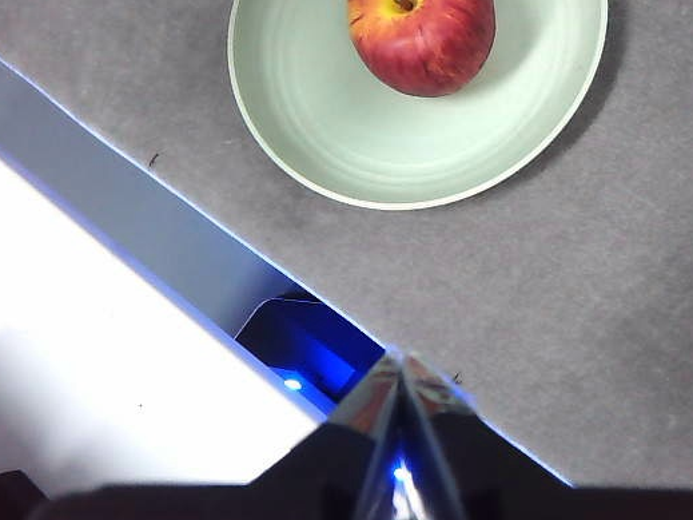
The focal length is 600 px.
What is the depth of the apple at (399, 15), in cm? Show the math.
Physical size ≈ 6.8 cm
Edge pixels: (347, 15), (494, 15)
Apparent size = 494 - 347 = 147 px
Depth = focal length × physical size / apparent size = 600 × 6.8 / 147 = 27.8 cm
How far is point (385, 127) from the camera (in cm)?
33.1
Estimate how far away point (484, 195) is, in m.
0.32
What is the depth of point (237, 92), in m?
0.33
